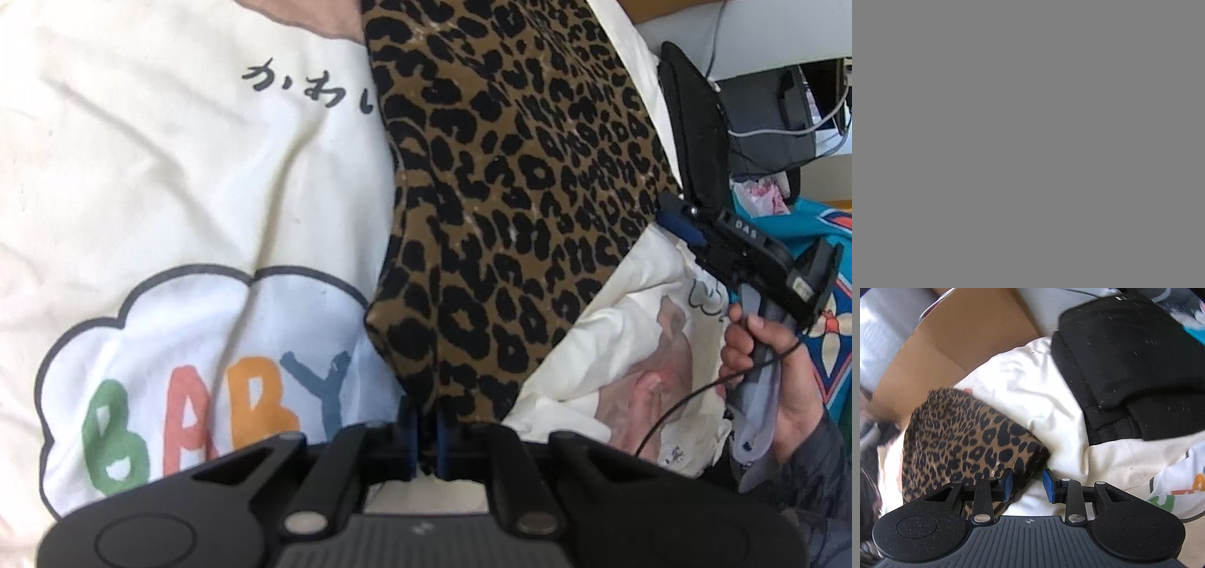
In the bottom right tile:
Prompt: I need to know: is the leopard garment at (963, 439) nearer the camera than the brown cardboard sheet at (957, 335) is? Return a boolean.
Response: True

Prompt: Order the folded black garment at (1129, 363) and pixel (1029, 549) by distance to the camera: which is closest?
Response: Pixel (1029, 549).

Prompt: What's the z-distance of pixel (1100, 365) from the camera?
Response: 15.6 centimetres.

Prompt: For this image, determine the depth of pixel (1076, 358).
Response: 18.7 centimetres.

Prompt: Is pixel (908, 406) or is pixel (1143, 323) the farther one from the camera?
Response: Pixel (908, 406).

